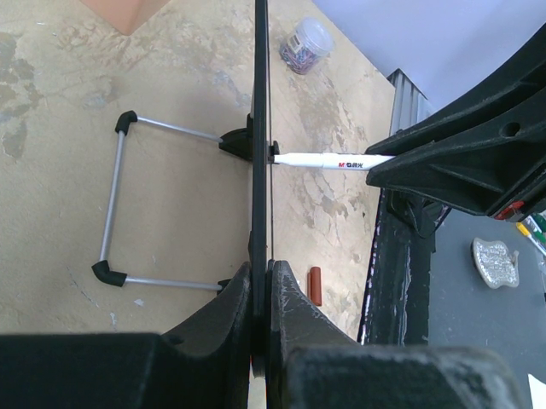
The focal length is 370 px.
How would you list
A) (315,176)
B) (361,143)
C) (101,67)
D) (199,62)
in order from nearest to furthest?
(101,67)
(199,62)
(315,176)
(361,143)

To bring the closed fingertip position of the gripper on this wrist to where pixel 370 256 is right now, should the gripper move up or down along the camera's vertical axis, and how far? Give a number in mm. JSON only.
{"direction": "down", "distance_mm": 41}

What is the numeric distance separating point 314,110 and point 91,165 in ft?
1.069

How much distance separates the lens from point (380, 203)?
53.6cm

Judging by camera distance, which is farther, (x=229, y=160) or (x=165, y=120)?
(x=229, y=160)

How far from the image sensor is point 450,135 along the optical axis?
0.207m

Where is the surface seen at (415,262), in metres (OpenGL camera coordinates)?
(0.206, -0.084, -0.517)

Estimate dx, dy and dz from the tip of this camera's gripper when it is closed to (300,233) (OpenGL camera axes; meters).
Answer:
(0.033, -0.007, -0.268)

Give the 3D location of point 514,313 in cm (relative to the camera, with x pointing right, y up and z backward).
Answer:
(44.8, -20.1, -65.2)

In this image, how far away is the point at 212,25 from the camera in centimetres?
47.3

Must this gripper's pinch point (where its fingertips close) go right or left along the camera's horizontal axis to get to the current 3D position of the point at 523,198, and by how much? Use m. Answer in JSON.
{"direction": "right", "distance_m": 0.145}

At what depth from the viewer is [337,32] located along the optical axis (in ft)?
2.248

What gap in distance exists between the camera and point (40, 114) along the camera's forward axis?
0.299 metres

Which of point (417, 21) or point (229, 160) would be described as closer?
point (229, 160)

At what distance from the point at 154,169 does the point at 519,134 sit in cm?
28.3

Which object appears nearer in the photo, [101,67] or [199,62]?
[101,67]

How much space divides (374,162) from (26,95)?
0.277 meters

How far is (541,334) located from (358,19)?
2.355ft

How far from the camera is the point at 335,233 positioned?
454 mm

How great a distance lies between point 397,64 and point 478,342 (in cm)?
56.0

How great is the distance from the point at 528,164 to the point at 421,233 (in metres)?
0.384

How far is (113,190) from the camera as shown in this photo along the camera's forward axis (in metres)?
0.308

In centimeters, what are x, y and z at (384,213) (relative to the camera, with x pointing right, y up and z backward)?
(16.2, -1.3, -52.8)

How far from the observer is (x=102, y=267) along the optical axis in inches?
10.88

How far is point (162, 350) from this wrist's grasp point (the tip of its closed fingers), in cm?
11.2

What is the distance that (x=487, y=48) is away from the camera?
27.31 inches

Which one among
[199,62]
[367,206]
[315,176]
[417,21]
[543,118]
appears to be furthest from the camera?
[417,21]
